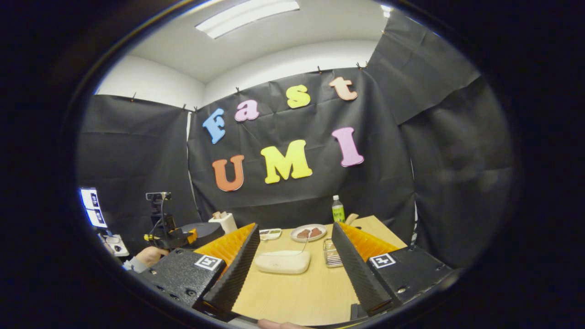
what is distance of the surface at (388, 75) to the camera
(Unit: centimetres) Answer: I'd say 72.2 centimetres.
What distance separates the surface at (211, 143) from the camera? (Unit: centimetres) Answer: It's 118.2 centimetres away.
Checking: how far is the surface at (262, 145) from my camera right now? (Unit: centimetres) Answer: About 112.0 centimetres from the camera.
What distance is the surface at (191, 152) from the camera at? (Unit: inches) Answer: It's roughly 45.8 inches from the lens.
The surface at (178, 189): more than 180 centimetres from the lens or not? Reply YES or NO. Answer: NO
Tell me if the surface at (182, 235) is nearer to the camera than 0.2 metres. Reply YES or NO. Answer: NO
